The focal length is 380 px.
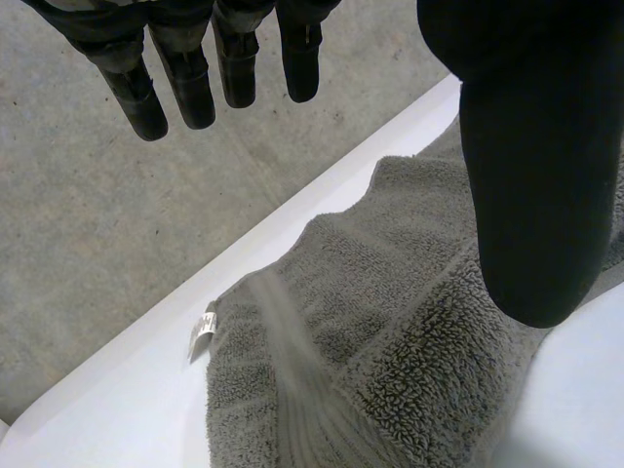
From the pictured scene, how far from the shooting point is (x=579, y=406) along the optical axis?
0.157 metres

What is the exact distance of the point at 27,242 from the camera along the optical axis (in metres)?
0.592

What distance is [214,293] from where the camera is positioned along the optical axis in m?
0.544

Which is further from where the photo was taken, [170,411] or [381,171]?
[381,171]

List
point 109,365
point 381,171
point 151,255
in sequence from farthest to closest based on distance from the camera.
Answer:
point 151,255 → point 109,365 → point 381,171

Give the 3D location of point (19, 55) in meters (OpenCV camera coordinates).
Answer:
(-0.437, -0.272, 0.566)

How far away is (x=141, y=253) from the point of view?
2.169 ft

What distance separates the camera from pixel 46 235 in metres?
0.601

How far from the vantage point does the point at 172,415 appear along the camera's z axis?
1.080 ft

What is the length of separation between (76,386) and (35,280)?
0.605ft

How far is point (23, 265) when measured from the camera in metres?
0.592

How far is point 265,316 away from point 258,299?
0.042 meters

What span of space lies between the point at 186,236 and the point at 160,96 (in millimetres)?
245

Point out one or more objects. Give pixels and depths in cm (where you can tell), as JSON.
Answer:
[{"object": "towel", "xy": [390, 332]}, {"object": "small white tag", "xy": [203, 331], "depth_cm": 39.0}]

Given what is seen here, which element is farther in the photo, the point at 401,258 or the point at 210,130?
the point at 210,130

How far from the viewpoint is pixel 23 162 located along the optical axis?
1.902 feet

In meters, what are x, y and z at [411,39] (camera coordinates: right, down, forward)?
(0.221, -0.443, 0.851)

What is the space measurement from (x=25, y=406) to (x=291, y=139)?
640 mm
